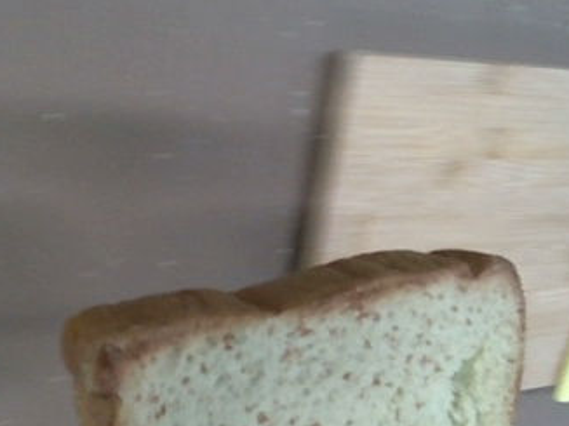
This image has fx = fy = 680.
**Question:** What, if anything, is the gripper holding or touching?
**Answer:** No gripper fingers are visible, so it can't be told whether it is holding or touching anything.

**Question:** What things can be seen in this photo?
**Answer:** Bread slice, wooden board, grey surface, yellow object at the edge

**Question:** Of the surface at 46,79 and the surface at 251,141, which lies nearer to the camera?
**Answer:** The surface at 46,79

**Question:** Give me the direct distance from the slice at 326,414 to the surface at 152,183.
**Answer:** 21.1 centimetres

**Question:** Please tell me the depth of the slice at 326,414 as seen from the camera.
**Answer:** 16.3 centimetres

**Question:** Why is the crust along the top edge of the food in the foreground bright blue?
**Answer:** The crust isn't blue; it is brown.

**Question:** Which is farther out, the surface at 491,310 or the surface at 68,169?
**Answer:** The surface at 68,169

